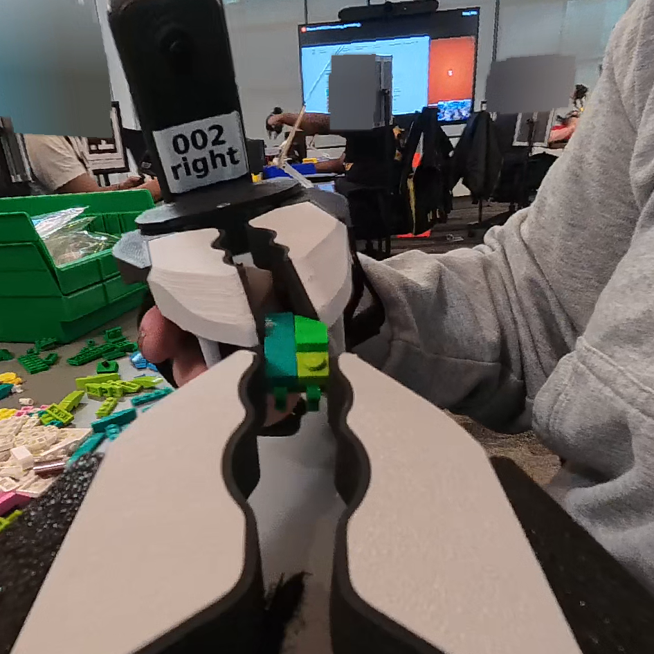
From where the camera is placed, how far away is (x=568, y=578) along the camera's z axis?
72mm

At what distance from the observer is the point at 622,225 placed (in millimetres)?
297

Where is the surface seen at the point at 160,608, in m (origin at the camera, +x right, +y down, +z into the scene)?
(-0.021, 0.035, 0.064)

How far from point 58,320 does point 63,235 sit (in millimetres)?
143

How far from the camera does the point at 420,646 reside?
0.062m

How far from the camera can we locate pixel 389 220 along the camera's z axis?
10.748ft

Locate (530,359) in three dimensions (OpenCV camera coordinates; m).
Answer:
(0.119, 0.023, 0.340)

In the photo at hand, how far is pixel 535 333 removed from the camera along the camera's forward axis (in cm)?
33.8

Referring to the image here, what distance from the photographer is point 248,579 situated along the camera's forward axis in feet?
0.225

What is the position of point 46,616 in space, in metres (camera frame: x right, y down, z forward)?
(-0.034, 0.036, 0.062)

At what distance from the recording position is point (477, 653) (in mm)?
61

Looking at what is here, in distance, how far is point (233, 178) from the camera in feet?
0.901

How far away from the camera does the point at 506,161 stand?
377.2cm
